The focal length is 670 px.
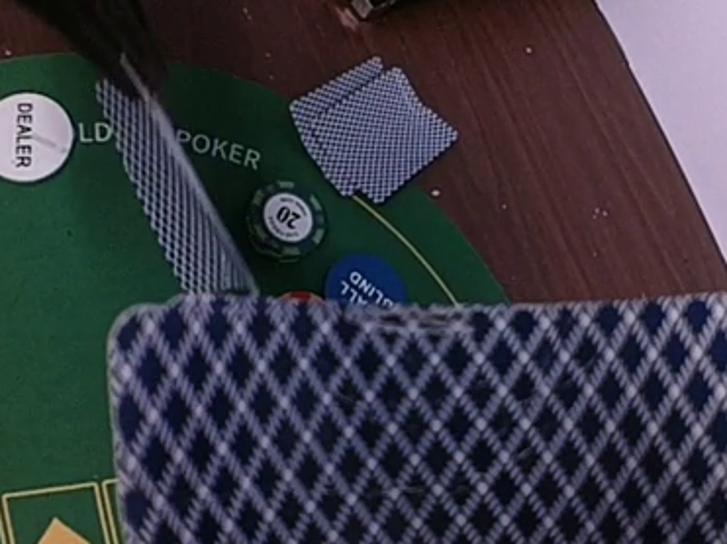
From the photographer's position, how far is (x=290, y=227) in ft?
1.09

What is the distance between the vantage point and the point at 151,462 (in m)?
0.05

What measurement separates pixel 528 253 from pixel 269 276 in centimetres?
18.0

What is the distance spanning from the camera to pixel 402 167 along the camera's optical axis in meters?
0.39

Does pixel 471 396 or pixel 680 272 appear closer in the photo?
pixel 471 396

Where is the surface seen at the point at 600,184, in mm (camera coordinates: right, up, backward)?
(182, 68, -486)

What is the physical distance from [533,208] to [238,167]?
0.21 metres

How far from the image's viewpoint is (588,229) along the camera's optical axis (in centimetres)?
46.1

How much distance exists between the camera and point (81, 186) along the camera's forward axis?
300 millimetres

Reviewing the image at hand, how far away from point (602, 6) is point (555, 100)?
0.557 ft

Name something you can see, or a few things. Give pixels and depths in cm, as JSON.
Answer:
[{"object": "deck", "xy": [453, 519], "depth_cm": 5.3}]

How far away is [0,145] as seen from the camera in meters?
0.28

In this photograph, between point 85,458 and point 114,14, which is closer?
point 114,14

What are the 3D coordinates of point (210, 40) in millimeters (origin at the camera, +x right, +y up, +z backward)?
(-91, 132, -362)

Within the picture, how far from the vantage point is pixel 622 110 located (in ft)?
1.76

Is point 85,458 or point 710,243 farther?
point 710,243

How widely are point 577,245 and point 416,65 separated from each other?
6.62 inches

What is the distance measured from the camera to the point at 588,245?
1.496 feet
